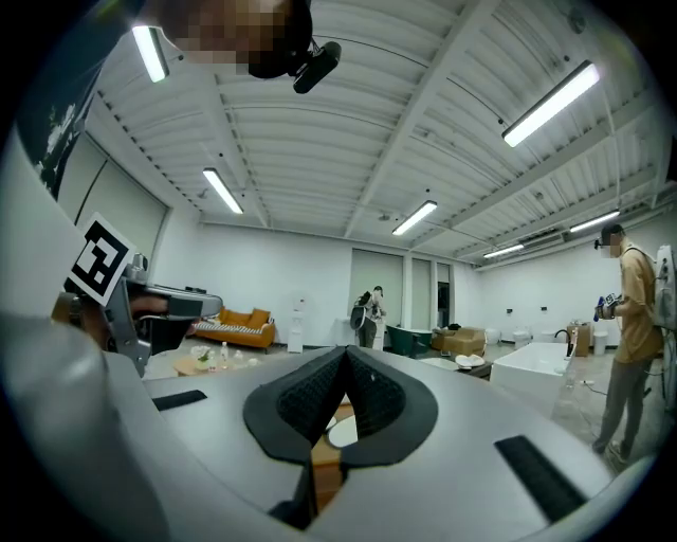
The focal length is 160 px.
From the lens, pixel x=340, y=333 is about 306 centimetres away.
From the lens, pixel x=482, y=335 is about 270 centimetres away.
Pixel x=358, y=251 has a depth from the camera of 403 centimetres.
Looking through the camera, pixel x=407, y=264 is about 421 centimetres away.
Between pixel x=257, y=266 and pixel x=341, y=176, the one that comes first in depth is pixel x=341, y=176.
